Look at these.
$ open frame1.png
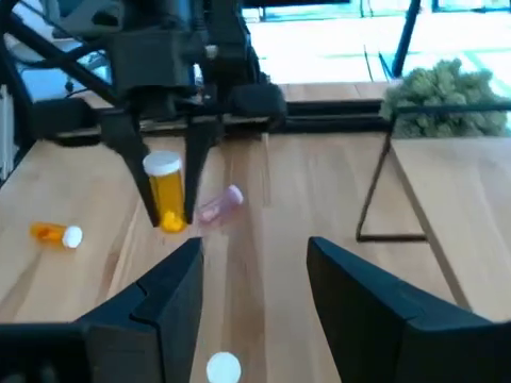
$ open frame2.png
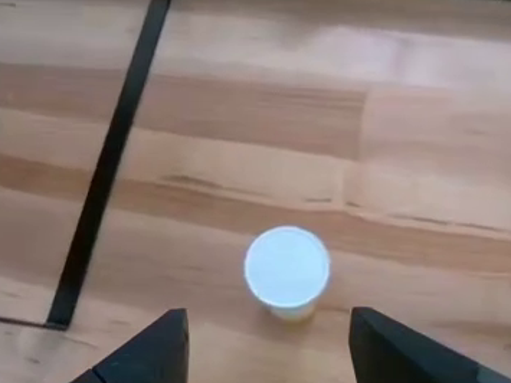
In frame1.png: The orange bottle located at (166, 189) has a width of 22mm.
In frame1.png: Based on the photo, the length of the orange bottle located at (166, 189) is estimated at 60mm.
